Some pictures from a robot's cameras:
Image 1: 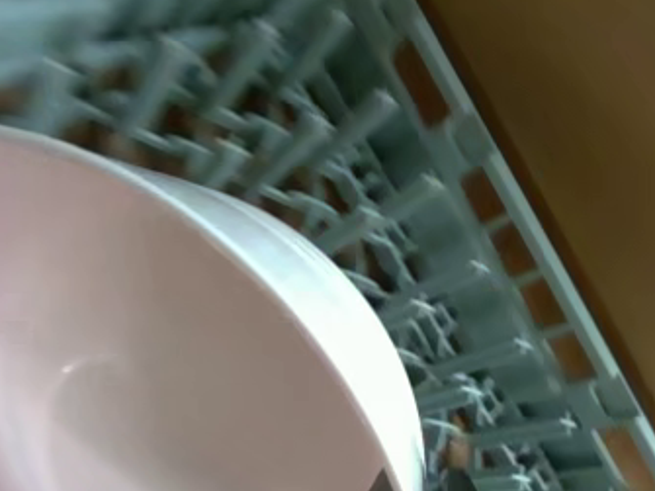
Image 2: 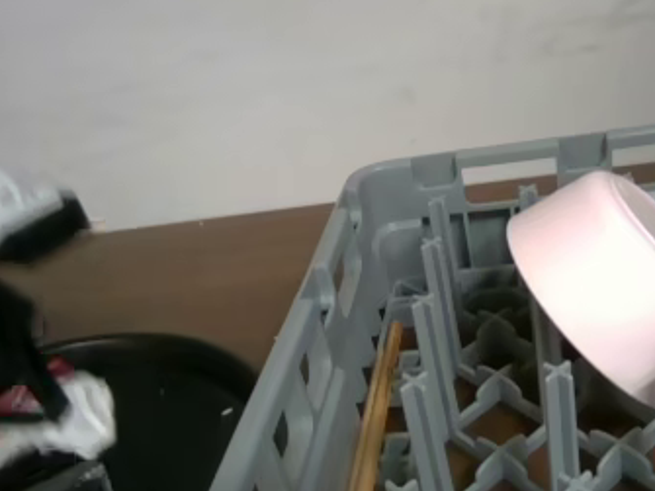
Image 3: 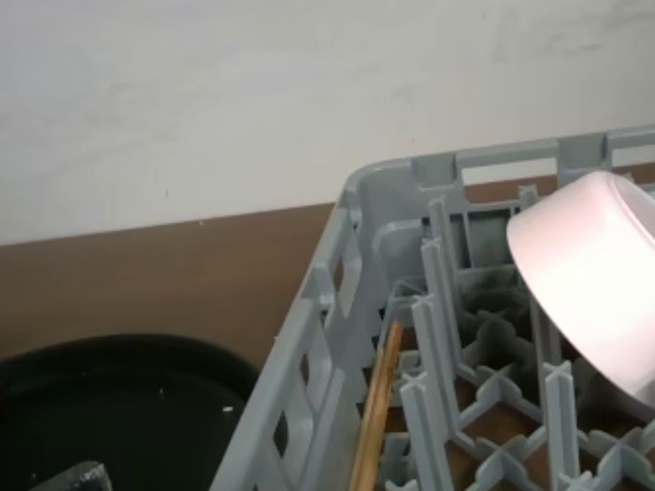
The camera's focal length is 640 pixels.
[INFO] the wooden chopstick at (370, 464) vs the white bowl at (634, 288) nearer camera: white bowl
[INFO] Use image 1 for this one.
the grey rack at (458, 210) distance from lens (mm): 406
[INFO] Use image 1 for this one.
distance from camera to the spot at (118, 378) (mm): 145
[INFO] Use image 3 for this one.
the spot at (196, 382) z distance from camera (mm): 422
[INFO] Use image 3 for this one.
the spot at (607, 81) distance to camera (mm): 544
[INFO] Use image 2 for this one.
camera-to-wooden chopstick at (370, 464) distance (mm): 292
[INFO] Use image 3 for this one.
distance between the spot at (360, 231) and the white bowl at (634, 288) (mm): 188
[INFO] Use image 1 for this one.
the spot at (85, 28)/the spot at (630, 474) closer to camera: spot at (85, 28)
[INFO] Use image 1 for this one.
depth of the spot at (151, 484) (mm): 146
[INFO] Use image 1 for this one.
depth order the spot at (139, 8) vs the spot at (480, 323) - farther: spot at (480, 323)
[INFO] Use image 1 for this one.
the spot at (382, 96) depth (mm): 366
